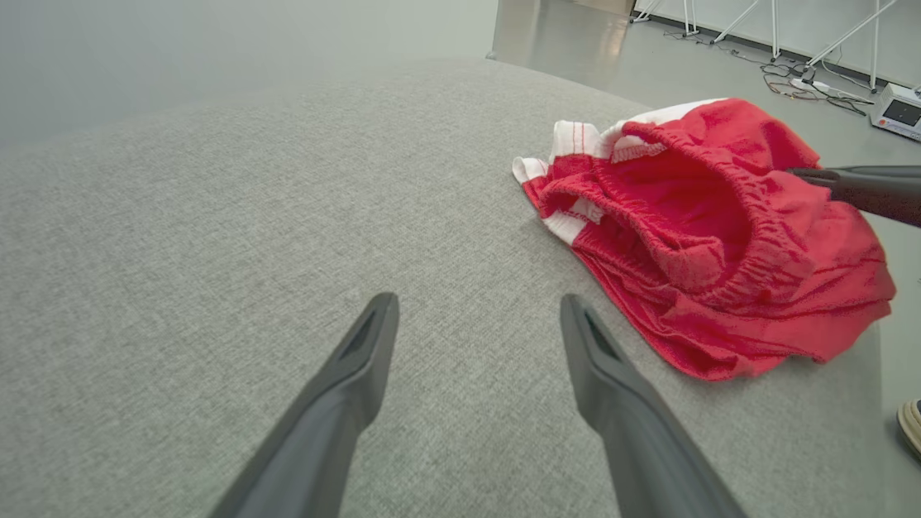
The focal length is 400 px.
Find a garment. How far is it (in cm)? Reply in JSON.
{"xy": [707, 240], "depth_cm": 16.1}
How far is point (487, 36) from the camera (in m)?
0.971
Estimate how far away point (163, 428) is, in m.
0.107
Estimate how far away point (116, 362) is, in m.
0.118
